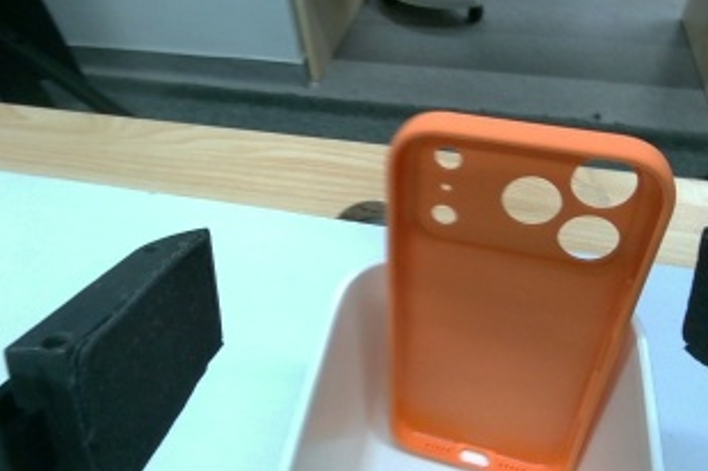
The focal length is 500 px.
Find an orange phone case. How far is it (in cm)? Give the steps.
Position in the image: (512, 307)
Opposite edges: (391, 285), (629, 316)
Span in pixels = sqrt((629 - 391)^2 + (316 - 285)^2) = 240 px
Physical span ≈ 7.3 cm
Depth = focal length * physical span / span in pixels = 500 * 7.3 / 240 = 15.2 cm
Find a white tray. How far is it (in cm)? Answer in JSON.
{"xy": [348, 458], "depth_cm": 18.2}
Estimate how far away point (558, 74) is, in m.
1.50
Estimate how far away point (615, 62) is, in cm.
152.7
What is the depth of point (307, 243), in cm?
30.1
